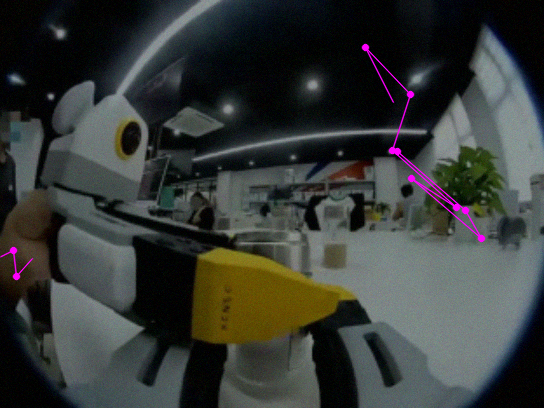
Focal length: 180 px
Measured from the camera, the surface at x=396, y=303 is fifteen centimetres away.
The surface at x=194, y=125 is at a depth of three hundred four centimetres.
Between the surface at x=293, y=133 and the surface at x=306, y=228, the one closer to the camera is the surface at x=306, y=228.
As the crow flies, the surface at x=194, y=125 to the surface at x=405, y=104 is four hundred twenty centimetres.
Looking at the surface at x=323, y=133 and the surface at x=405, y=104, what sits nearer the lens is the surface at x=405, y=104.
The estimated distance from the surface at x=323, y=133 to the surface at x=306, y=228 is three hundred seven centimetres.
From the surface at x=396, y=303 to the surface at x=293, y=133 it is four hundred forty-six centimetres.
